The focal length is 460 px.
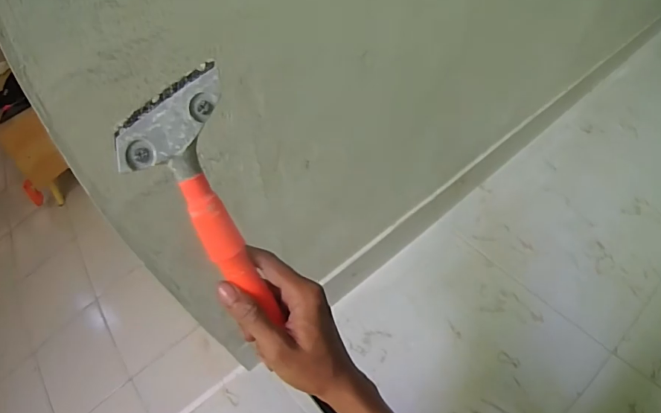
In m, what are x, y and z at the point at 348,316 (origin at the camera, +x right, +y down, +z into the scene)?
(0.030, 0.220, 0.902)

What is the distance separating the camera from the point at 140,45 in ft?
1.335

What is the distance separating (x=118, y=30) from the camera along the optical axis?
1.255 ft

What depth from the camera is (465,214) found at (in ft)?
3.343

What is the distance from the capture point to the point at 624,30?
3.968 feet

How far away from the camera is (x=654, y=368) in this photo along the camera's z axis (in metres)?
0.689

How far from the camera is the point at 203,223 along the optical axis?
34.9 centimetres

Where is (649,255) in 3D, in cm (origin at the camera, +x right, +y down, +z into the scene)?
(70.7, 12.3, 84.8)

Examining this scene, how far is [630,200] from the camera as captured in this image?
3.114 ft

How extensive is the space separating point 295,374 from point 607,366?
0.687 m

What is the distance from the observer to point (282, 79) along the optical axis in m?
0.547

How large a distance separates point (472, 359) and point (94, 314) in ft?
3.453

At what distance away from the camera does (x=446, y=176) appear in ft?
3.163

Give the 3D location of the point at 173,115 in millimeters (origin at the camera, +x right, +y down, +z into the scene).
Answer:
(-121, -65, 328)
